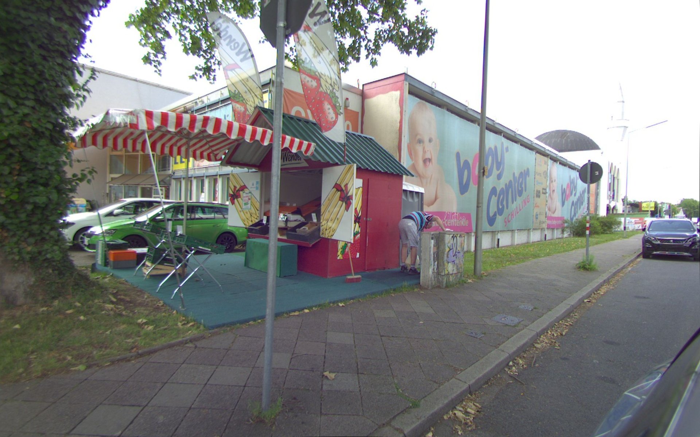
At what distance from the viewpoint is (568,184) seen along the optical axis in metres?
36.7

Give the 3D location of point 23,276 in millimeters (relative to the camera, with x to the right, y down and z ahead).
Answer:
(-3318, 620, 3737)

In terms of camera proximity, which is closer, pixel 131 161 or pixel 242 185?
pixel 242 185

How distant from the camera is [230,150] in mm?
7596

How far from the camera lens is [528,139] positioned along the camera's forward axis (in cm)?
2620

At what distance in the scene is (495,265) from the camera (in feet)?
32.1

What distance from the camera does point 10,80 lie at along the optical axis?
312cm

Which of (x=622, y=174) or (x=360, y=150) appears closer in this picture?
(x=360, y=150)

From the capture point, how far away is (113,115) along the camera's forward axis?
457 centimetres

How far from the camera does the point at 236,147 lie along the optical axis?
748 cm

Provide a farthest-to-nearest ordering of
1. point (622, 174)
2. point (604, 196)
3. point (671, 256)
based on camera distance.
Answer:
point (622, 174)
point (604, 196)
point (671, 256)

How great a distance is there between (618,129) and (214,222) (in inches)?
3280

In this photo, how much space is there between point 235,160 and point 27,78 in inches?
186

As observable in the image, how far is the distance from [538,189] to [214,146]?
28305mm

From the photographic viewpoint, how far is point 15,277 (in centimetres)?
369

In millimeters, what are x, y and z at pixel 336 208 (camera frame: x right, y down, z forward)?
(-152, -93, 6290)

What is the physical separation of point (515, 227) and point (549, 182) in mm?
9023

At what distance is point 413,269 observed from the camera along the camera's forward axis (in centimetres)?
732

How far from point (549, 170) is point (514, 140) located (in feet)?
26.6

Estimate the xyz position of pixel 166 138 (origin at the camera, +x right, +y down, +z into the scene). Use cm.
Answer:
(-350, -142, 707)

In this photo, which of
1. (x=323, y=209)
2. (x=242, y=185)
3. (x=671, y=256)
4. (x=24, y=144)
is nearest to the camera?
(x=24, y=144)

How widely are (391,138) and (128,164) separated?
17.2 m

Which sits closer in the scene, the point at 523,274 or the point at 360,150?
the point at 360,150
